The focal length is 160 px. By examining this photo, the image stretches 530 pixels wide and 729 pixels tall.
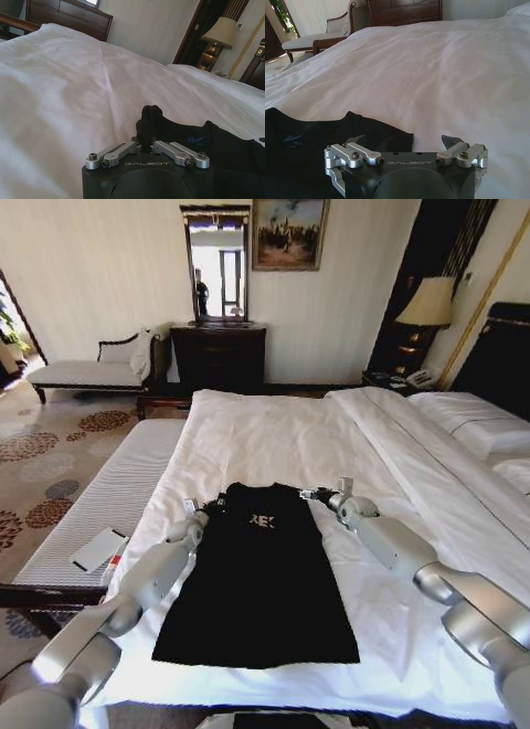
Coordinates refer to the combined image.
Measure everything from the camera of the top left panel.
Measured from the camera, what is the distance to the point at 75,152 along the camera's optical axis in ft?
0.583

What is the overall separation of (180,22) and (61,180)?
12.030 feet

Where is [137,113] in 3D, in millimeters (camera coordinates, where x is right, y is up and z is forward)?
(8, -21, 304)

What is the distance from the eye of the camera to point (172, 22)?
3.212 m

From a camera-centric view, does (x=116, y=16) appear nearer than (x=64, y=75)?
No

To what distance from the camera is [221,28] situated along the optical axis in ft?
6.749

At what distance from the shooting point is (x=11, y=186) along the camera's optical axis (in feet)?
0.414

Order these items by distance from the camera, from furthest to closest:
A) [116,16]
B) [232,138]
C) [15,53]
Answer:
[116,16]
[15,53]
[232,138]

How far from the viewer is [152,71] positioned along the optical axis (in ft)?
2.470

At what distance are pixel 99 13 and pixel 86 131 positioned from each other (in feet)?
8.646

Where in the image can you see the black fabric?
(223, 141)

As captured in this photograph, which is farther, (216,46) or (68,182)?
(216,46)

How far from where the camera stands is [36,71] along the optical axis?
1.061 feet

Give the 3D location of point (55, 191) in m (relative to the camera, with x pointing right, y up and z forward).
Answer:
(-0.064, -0.073, 0.133)

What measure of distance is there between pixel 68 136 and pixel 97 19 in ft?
8.660

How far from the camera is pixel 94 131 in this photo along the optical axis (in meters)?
0.216

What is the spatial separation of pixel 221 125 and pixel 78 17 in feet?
8.395

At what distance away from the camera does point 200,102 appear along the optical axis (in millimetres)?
571
